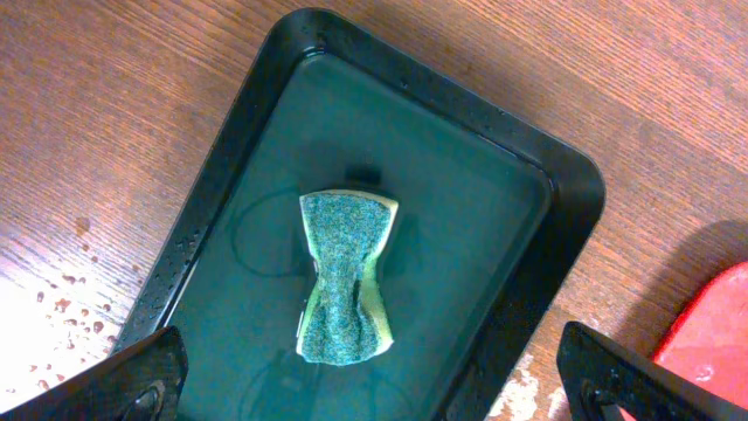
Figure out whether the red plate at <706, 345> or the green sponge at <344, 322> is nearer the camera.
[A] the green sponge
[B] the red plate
A
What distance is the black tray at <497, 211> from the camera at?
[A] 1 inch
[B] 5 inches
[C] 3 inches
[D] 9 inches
D
